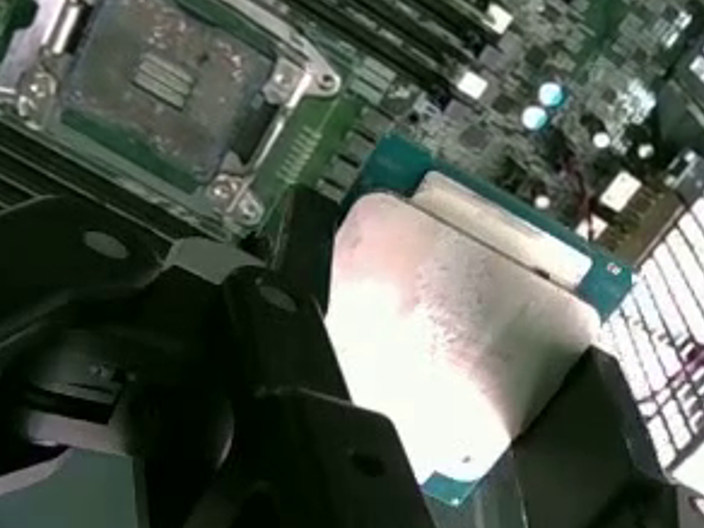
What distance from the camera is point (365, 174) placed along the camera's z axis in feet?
0.458

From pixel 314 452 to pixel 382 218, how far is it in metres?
0.059

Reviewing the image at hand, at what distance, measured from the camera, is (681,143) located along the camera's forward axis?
32.3 centimetres

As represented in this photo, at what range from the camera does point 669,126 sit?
1.084 feet

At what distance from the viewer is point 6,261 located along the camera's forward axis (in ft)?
0.328

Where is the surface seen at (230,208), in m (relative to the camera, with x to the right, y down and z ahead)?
(-0.044, -0.019, 0.353)

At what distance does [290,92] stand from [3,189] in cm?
11.2

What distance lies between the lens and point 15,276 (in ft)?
0.322

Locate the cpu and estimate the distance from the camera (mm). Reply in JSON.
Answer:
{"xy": [461, 345], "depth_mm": 148}

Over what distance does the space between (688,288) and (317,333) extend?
19.9 centimetres

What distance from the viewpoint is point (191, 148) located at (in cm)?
34.3

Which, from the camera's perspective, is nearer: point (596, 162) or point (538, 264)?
point (538, 264)

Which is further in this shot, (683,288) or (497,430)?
(683,288)

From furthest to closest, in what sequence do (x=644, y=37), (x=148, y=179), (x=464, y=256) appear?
(x=148, y=179)
(x=644, y=37)
(x=464, y=256)

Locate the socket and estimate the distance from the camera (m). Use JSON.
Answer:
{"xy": [148, 71], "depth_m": 0.333}

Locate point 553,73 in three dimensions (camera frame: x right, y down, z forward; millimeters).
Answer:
(68, -63, 327)

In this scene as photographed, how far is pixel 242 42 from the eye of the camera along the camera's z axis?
0.327m

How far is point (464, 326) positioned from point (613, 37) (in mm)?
206

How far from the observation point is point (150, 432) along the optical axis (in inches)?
4.34
